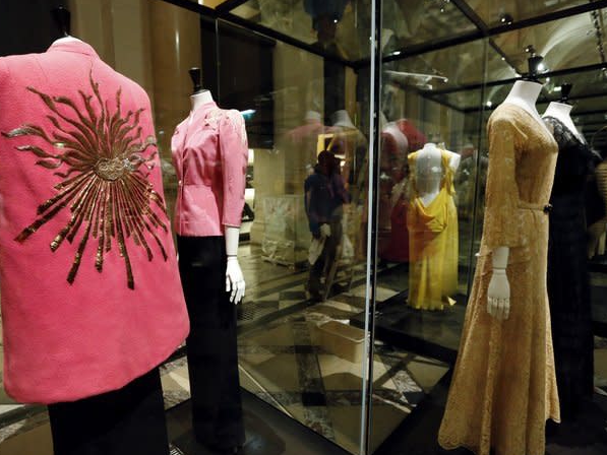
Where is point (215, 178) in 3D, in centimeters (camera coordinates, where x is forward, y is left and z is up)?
(155, 39, 21)

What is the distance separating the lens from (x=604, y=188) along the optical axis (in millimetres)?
2516

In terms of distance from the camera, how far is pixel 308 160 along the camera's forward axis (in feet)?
7.18

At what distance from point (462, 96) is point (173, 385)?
3027 millimetres

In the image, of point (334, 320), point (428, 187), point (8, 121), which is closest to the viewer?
point (8, 121)

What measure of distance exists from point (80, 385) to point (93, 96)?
2.21 feet

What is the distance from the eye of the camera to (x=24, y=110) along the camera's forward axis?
72cm

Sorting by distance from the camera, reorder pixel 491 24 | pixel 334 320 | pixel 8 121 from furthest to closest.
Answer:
pixel 491 24 > pixel 334 320 > pixel 8 121

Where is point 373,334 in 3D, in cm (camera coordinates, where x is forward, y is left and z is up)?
(165, -31, -49)

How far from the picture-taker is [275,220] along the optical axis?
2.39 meters

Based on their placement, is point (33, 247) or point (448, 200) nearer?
point (33, 247)

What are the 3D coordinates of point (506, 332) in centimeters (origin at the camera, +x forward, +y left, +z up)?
(156, -85, -44)

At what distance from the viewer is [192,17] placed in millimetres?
2306

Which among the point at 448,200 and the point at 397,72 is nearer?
the point at 397,72

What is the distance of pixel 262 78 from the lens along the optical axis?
7.77ft

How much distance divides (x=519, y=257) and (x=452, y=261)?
189cm

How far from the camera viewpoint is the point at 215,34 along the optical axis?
2529 mm

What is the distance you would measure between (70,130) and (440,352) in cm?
283

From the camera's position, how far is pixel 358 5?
1.69 meters

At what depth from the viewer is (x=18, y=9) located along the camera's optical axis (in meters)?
1.47

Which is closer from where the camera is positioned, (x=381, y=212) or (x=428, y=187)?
(x=381, y=212)

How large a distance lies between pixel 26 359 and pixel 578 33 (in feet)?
10.3

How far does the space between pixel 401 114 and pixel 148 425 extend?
2168 mm
